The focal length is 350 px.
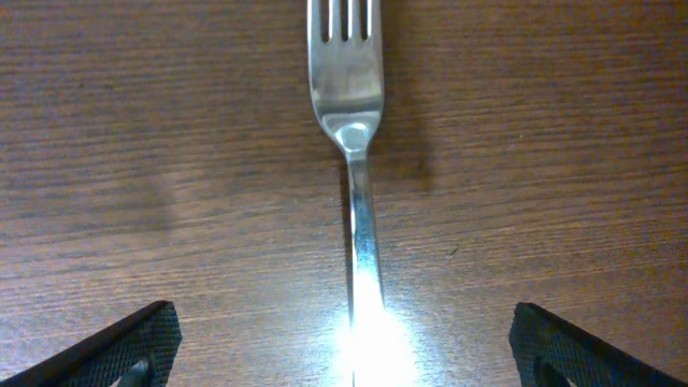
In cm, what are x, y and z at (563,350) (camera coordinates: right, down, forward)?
(4.7, 3.3, 7.2)

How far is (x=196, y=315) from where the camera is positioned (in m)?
0.13

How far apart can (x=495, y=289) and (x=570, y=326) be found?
0.225 feet

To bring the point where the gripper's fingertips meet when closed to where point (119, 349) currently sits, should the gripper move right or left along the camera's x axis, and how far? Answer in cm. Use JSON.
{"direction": "left", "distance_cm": 4.6}

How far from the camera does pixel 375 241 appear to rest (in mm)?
126

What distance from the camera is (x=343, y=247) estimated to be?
13.1 cm

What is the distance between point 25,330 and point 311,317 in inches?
3.88

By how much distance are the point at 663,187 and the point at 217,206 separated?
0.18m

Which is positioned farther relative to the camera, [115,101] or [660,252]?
[660,252]

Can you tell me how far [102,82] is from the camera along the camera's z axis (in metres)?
0.11

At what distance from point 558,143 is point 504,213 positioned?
35 millimetres

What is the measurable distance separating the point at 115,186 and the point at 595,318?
19.9 centimetres

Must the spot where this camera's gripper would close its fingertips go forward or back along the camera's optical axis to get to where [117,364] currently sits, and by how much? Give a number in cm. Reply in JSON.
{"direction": "back", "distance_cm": 2.3}

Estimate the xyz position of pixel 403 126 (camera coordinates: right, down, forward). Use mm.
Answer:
(23, -24, 128)

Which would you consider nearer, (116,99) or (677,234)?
(116,99)

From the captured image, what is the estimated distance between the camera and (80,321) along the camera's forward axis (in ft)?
0.40

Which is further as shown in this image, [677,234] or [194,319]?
[677,234]

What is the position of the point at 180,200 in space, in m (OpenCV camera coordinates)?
(-0.056, 0.003, 0.121)

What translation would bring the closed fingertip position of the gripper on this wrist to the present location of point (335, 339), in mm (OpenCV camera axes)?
(-2, 22, 41)

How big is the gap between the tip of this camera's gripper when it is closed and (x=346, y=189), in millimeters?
49

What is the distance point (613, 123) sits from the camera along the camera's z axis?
0.14 metres

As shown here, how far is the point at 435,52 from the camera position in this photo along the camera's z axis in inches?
4.98

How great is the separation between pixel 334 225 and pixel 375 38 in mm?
67

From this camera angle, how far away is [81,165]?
115 mm

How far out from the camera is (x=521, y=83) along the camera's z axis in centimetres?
13.2
